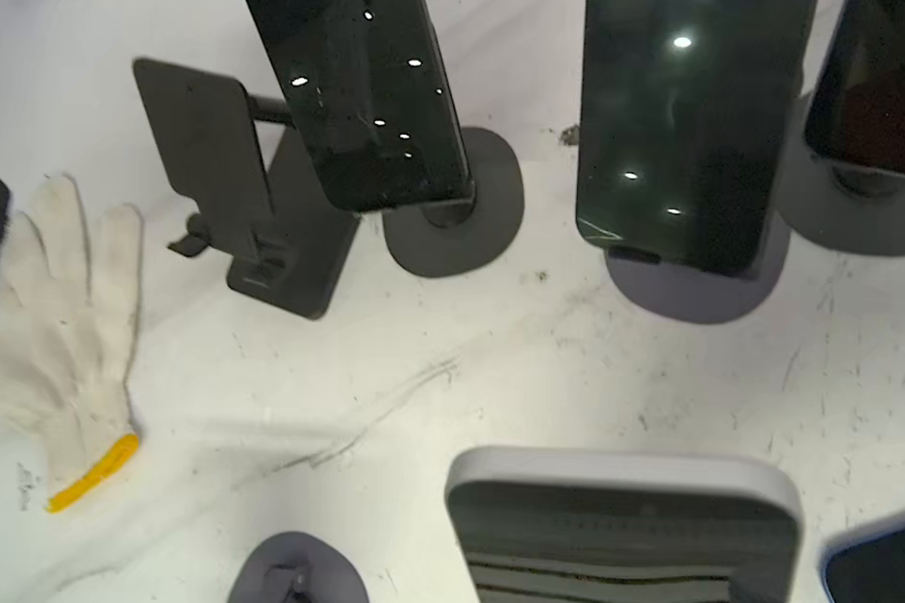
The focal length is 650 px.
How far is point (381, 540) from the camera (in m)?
0.33
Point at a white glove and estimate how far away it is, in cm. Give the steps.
Location: (67, 319)
Opposite edges: (56, 512), (65, 175)
Span in the image = sqrt((65 - 56)^2 + (512 - 175)^2) = 337 px
Physical span: about 21.4 cm
Depth = focal length * physical span / span in the image = 650 * 21.4 / 337 = 41.3 cm
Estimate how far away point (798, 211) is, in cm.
30.2
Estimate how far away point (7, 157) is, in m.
0.49
